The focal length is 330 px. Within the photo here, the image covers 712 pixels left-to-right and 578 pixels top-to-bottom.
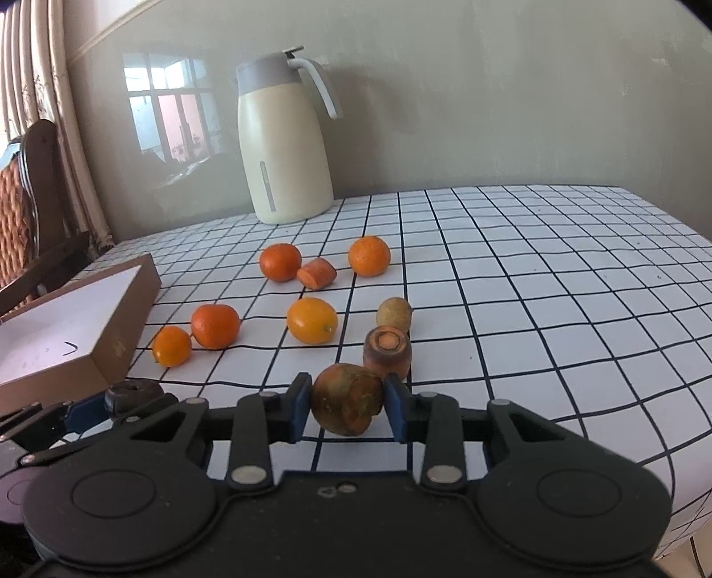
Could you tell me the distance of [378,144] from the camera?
21.22 inches

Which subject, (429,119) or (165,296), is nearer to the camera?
(165,296)

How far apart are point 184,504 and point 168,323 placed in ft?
0.974

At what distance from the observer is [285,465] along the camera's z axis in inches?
6.03

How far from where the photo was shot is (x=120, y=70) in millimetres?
478

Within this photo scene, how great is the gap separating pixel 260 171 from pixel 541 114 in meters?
0.504

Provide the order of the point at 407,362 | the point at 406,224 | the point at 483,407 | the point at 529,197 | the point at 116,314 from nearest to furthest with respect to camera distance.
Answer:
the point at 483,407 → the point at 407,362 → the point at 116,314 → the point at 406,224 → the point at 529,197

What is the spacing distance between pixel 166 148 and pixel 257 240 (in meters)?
0.374

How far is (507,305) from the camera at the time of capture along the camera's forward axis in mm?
237

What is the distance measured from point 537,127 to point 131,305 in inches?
26.51

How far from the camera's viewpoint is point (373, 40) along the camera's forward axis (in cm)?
44.0

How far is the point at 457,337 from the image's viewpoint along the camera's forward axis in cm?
21.7

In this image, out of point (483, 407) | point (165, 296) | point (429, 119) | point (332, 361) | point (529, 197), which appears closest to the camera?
point (483, 407)

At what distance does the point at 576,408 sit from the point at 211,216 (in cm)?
69.8

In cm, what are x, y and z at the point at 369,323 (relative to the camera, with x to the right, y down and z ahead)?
(1.5, 1.6, 24.9)

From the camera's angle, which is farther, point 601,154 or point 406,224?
point 601,154

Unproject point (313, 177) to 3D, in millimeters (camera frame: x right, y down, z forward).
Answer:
(-53, -187, 474)

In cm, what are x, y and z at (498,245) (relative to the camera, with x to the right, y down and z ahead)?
(16.0, -6.0, 32.6)

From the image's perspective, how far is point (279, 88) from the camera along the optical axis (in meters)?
0.398

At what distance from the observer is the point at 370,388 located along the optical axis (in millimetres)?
125

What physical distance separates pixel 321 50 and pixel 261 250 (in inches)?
14.98

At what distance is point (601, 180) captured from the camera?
493mm

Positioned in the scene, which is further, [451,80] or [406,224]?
[451,80]
